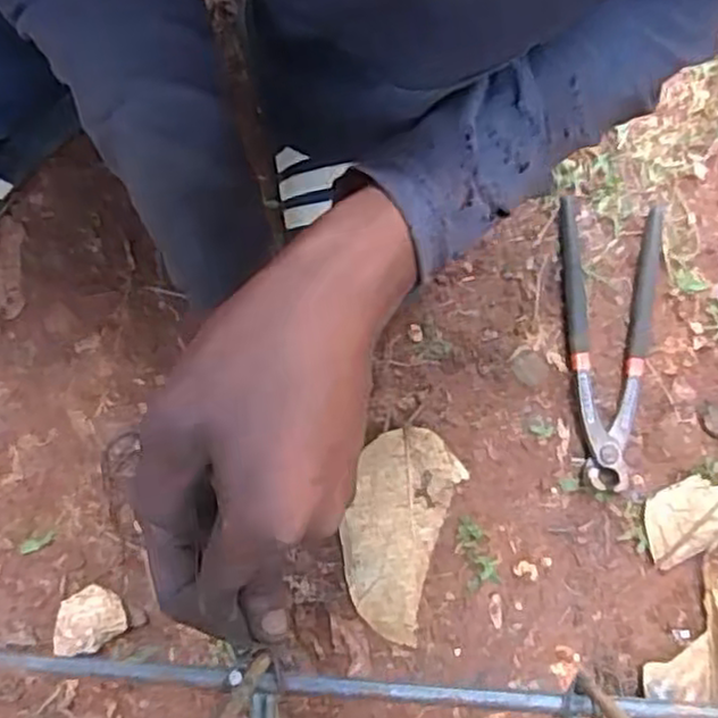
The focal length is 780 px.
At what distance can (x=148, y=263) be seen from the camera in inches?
23.05

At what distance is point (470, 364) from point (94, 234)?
11.85 inches

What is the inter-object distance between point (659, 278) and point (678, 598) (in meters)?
0.234

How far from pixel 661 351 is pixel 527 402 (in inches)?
4.19

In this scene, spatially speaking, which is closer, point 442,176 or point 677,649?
point 442,176

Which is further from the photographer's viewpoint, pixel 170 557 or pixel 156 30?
pixel 156 30

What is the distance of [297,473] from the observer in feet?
0.865

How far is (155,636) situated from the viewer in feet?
1.759

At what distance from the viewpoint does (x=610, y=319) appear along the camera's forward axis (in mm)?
590

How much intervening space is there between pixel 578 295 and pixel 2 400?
0.429m

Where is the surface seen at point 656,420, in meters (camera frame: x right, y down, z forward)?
(0.218, 0.046, 0.572)

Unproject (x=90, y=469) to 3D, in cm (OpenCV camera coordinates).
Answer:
(-19.4, 8.0, 56.0)

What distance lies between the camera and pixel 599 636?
541 millimetres

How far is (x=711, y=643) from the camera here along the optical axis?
20.77 inches

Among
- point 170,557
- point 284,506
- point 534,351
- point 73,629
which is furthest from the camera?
point 534,351

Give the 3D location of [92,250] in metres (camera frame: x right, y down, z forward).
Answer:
(-0.202, -0.082, 0.589)

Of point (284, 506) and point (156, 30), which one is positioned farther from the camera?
point (156, 30)

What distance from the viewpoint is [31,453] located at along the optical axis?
563mm

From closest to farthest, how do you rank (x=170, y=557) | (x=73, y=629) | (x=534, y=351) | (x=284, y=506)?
1. (x=284, y=506)
2. (x=170, y=557)
3. (x=73, y=629)
4. (x=534, y=351)

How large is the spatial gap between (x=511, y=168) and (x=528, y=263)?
0.987ft

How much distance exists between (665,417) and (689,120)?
240mm

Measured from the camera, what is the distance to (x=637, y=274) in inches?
23.43

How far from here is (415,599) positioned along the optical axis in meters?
0.540
